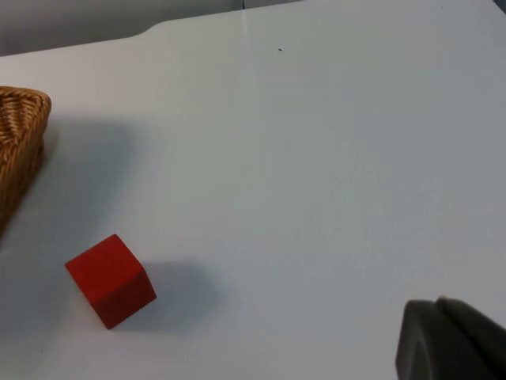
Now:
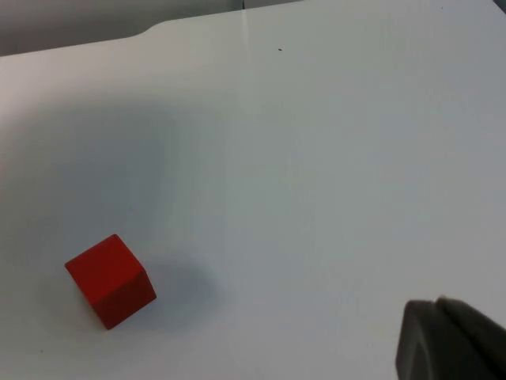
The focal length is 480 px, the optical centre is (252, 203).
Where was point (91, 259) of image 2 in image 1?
[91, 258]
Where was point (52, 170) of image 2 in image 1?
[52, 170]
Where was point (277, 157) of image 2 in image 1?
[278, 157]
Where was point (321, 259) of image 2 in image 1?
[322, 258]
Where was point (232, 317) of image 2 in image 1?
[233, 316]
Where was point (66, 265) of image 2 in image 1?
[66, 265]
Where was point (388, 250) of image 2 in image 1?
[390, 249]
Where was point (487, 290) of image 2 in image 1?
[490, 289]
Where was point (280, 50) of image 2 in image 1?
[280, 50]
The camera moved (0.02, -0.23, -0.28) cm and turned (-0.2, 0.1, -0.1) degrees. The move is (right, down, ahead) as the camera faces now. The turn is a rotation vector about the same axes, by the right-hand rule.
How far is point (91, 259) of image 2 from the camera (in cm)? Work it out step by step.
In image 1: (91, 258)
Lens distortion: small
With the camera's turn undone = (91, 258) rotated by (0.2, -0.1, 0.1) degrees = (90, 256)
Disparity in y = 256 - 259 = -3 px, too small to triangulate
Depth ≈ 40.8 cm
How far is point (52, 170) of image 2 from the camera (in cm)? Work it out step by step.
In image 1: (52, 170)
Lens distortion: small
With the camera's turn undone = (52, 170) rotated by (0.2, -0.1, 0.1) degrees = (51, 168)
Disparity in y = 168 - 170 = -2 px, too small to triangulate
Depth ≈ 55.1 cm
